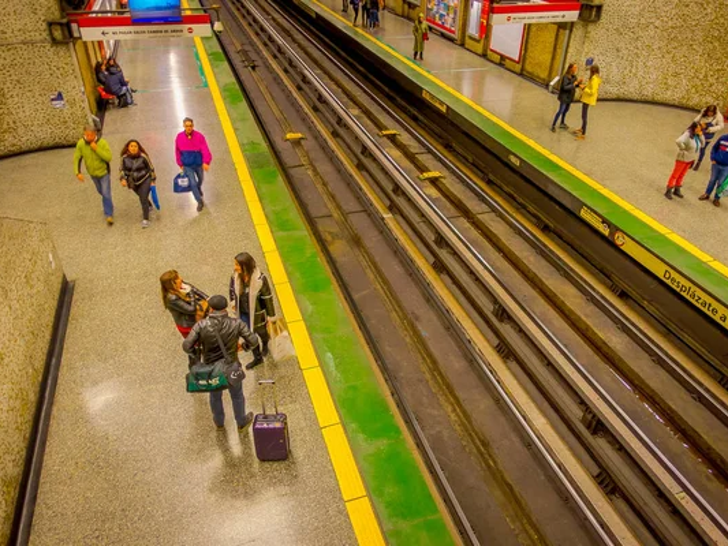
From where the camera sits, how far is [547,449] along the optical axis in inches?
196

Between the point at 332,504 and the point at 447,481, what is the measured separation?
3.31ft

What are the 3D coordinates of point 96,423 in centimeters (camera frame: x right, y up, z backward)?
(-235, -133, -488)

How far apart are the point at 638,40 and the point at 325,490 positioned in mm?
12096

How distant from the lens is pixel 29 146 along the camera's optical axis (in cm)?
1011

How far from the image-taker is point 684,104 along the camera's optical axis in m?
12.3

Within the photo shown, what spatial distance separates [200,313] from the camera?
15.7 feet

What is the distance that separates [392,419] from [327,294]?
2.08m

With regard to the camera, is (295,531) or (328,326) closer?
(295,531)

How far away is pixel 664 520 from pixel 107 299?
19.9ft

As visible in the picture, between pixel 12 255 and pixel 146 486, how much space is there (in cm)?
248

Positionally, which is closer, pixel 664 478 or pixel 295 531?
pixel 295 531

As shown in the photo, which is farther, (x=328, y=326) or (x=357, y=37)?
(x=357, y=37)

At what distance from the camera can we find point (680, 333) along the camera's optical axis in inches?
254

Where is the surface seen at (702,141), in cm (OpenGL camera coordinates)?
(554, 215, -878)

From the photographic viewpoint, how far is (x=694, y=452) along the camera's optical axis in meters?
5.16

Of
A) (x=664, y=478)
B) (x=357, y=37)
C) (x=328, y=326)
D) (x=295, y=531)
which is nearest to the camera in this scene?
(x=295, y=531)

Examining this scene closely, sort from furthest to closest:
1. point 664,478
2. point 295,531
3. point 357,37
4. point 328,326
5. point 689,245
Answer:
point 357,37 → point 689,245 → point 328,326 → point 664,478 → point 295,531

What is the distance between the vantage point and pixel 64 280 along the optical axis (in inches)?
258

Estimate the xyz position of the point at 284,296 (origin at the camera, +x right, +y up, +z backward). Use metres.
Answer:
(-0.92, -0.28, -6.43)

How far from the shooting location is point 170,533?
13.3ft

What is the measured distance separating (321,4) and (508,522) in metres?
22.9

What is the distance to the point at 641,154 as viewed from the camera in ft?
32.8
